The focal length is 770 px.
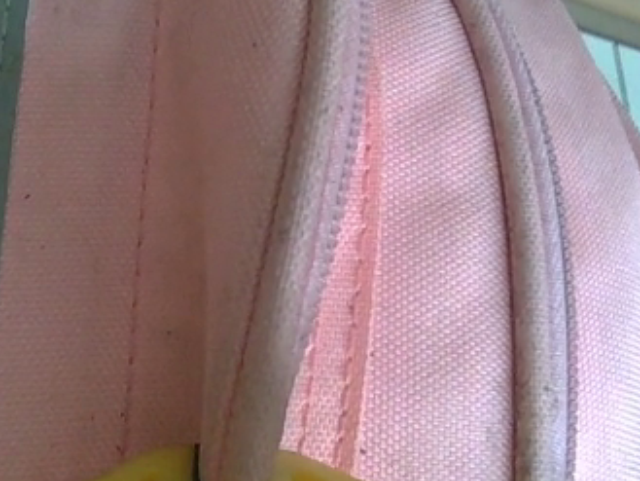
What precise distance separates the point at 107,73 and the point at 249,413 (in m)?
0.05

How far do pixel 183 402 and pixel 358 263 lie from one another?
0.102 feet

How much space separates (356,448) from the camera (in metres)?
0.11

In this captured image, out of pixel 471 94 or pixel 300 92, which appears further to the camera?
pixel 471 94

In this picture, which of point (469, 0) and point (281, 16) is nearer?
point (281, 16)

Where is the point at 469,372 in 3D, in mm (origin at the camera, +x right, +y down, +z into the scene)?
(21, 18, 113)

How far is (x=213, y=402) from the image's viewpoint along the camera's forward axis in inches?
3.30

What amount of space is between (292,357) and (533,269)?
0.161 feet

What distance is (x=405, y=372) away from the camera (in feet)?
0.36

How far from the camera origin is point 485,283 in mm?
116

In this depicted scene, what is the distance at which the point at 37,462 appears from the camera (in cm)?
9.7

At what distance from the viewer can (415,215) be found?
0.12 meters

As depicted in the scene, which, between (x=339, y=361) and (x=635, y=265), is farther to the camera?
(x=635, y=265)

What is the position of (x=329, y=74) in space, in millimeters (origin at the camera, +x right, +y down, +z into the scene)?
(1, -19, 88)

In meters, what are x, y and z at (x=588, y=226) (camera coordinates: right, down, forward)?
(0.044, -0.002, 0.135)

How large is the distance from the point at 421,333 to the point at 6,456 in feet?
0.19

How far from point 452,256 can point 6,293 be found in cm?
6.3

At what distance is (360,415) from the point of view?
107mm

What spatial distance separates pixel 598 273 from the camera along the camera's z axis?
5.32 inches

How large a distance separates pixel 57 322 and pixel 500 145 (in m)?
0.07

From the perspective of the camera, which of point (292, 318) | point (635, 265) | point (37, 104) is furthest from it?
point (635, 265)

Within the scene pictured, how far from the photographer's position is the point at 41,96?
0.339ft

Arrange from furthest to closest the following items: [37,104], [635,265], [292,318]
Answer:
[635,265] > [37,104] > [292,318]
